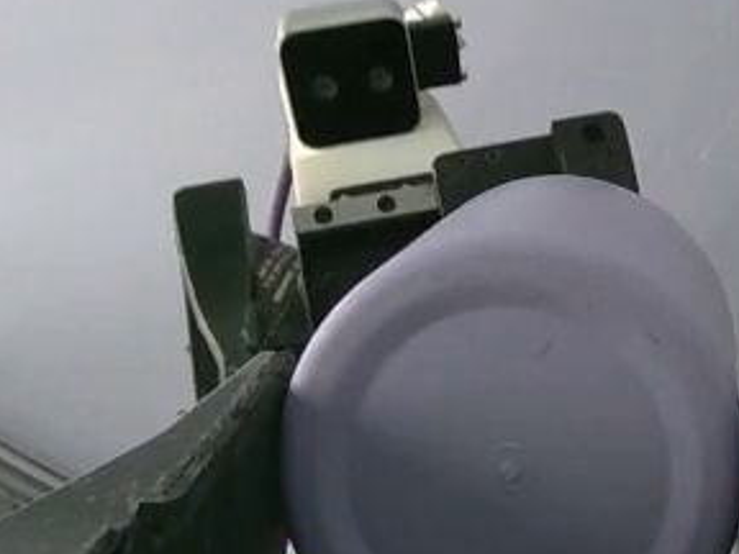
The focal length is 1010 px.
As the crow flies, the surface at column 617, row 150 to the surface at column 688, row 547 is 0.200 m.
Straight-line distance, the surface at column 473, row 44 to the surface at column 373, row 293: 0.649 m.
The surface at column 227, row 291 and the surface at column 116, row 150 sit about 0.569 m from each other.
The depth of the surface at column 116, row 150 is 0.820 m.
